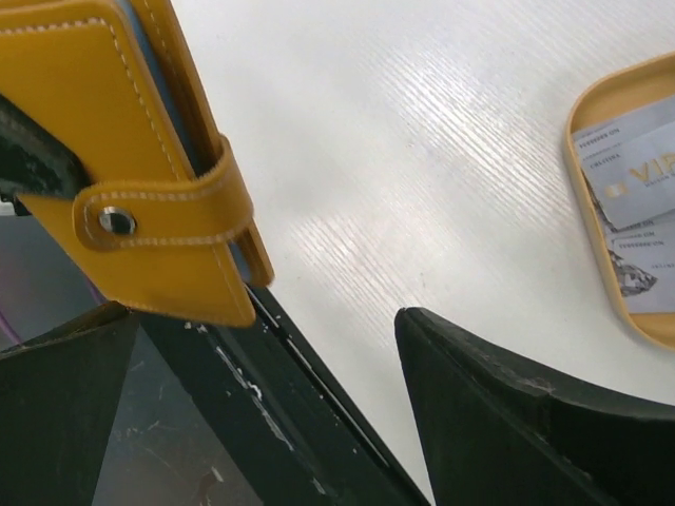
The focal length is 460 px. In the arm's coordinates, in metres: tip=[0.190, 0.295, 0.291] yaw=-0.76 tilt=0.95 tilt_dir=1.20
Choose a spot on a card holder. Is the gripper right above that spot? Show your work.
Card holder: pixel (668, 74)
Where the gripper would land: (264, 306)
Offset right in the image ≈ 0.164 m
Offset up in the image ≈ 0.135 m
Image right, in the arm's axes = (cos(yaw), sin(yaw)) = (cos(-0.76), sin(-0.76)) = (0.725, -0.689)
Image up, in the arm's axes = (-sin(yaw), cos(yaw)) = (0.689, 0.725)
Move = offset right · image right + offset up · image up = 0.164 · (0.725, -0.689) + 0.135 · (0.689, 0.725) = (0.212, -0.015) m
Target = tip + move = (0.190, 0.295) + (0.212, -0.015) = (0.402, 0.280) m
Length of the move = √(0.212² + (-0.015)²) = 0.213 m
Lined up (within 0.02 m)? 0.213 ≥ 0.02, so no
